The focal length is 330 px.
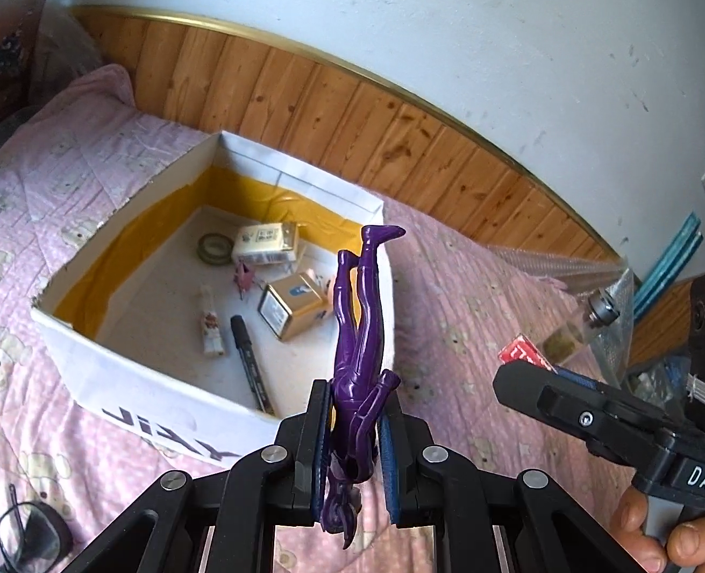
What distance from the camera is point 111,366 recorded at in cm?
13.7

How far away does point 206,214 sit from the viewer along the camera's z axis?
1.336 ft

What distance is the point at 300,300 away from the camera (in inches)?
12.78

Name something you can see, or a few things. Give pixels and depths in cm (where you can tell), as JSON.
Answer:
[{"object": "white cardboard box", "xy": [150, 383], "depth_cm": 14.2}, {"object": "black marker", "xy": [247, 359], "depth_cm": 29.2}, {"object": "glass bottle", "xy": [589, 318]}]

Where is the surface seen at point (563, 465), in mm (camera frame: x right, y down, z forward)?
(339, 280, 392)

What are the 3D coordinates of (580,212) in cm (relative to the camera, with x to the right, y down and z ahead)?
(61.6, -20.8, 73.0)

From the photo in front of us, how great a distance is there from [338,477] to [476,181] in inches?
28.18

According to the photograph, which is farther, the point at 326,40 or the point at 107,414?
the point at 326,40

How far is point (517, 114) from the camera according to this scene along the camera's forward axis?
1.890 feet

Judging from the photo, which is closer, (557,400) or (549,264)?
(557,400)

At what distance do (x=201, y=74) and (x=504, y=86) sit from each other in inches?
23.69

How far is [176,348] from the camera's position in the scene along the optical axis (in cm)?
27.3

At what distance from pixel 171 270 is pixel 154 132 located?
0.372 metres

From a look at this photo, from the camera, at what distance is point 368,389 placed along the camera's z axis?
0.107 m

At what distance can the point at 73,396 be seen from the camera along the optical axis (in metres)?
0.184

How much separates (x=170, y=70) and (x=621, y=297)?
136.7cm

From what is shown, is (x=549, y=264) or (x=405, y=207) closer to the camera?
(x=405, y=207)

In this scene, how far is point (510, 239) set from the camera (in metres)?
0.792
